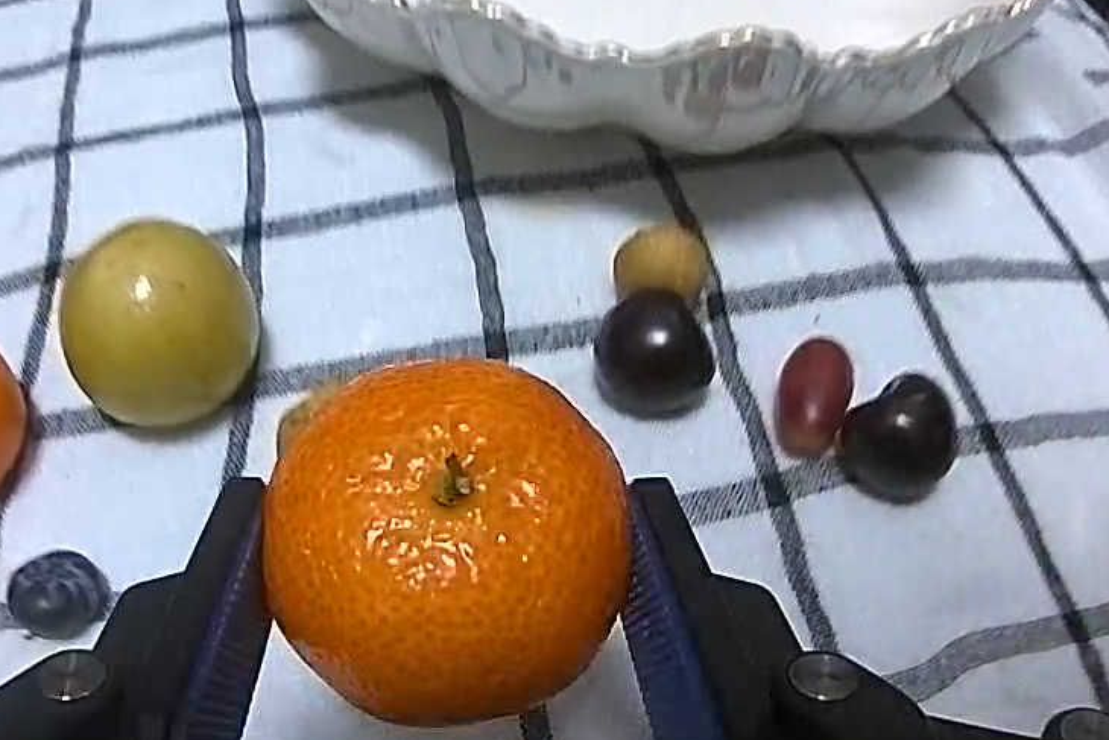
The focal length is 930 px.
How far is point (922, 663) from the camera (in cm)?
16.8
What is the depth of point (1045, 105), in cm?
27.5
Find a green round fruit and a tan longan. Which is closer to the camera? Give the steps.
Green round fruit: at (155, 322), depth ~ 19.8 cm
Tan longan: at (661, 265), depth ~ 22.4 cm
Compare the depths: 19.8 < 22.4
Closer: green round fruit
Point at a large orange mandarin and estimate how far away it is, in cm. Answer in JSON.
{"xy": [447, 540], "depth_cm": 9.4}
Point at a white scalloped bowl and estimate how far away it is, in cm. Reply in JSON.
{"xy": [849, 104], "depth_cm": 22.6}
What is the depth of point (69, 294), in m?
0.20
